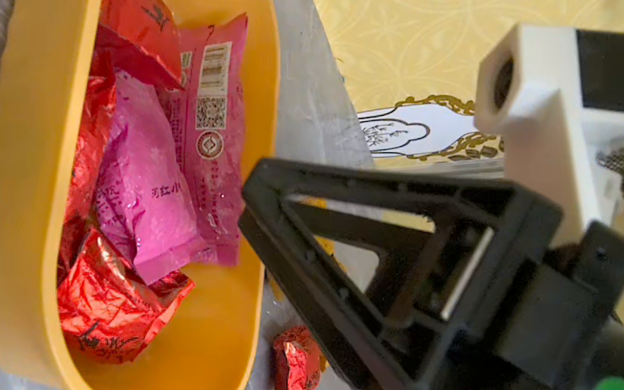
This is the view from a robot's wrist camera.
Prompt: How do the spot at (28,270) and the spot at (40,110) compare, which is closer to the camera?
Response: the spot at (28,270)

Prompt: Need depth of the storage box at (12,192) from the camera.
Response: about 17.1 cm

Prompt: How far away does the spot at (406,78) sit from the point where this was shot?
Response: about 82.3 cm

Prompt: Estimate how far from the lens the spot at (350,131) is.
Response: about 80.0 cm

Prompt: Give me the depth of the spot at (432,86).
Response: about 83.4 cm

